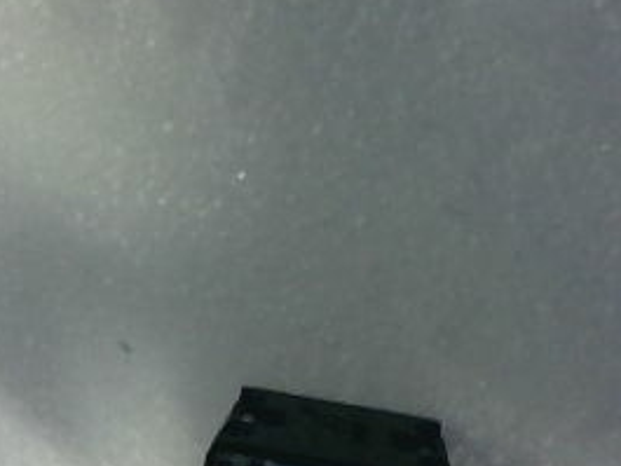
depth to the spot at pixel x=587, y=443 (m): 0.176
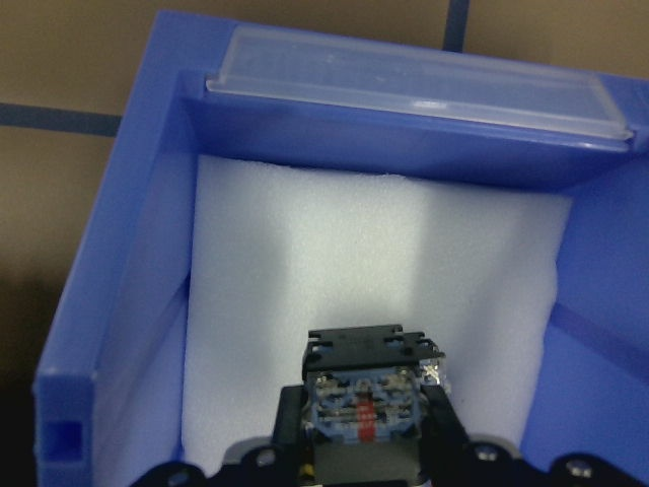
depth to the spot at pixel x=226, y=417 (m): 0.220
